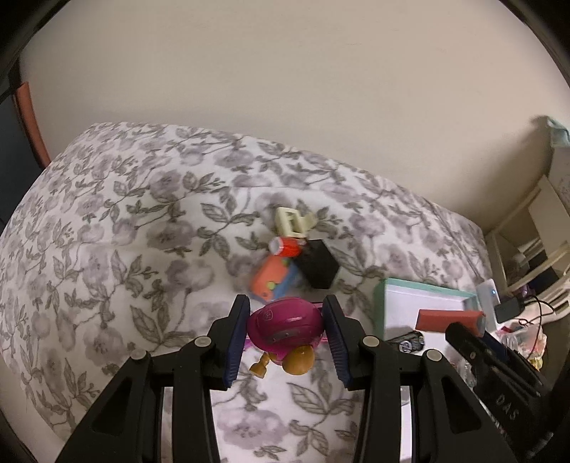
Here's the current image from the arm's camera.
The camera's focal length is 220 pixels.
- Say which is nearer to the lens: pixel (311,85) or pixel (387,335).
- pixel (387,335)
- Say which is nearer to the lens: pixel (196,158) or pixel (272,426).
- pixel (272,426)
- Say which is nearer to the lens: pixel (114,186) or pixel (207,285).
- pixel (207,285)
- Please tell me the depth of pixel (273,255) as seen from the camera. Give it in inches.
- 10.8 inches
